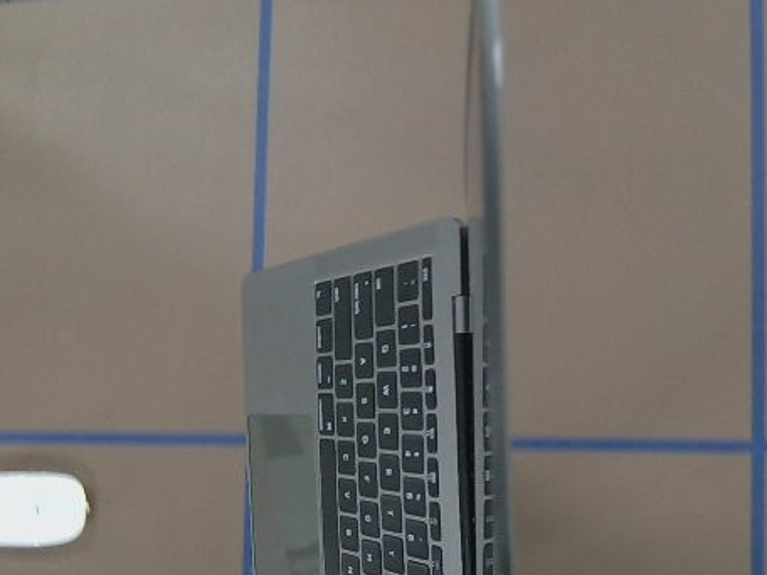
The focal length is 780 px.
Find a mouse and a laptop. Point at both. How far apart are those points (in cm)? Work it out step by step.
Mouse: at (24, 510), depth: about 66.1 cm
Laptop: at (367, 516), depth: about 30.5 cm
Gap across the image: about 33.2 cm
Depth gap = 66.1 - 30.5 = 35.6 cm
Distance = sqrt(gap across the image^2 + depth gap^2) = sqrt(33.2^2 + 35.6^2) = 48.7 cm
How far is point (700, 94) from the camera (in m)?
0.60
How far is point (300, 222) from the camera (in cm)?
64.6
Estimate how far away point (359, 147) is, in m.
0.64
